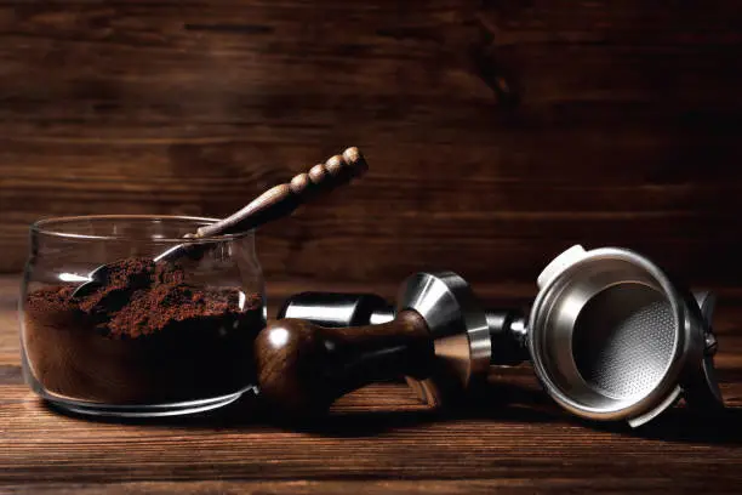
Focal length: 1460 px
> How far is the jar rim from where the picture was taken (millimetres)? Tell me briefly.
657 mm from the camera.
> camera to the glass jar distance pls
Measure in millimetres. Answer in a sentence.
It's 606 mm away.
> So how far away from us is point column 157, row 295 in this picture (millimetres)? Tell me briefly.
Depth: 612 mm.
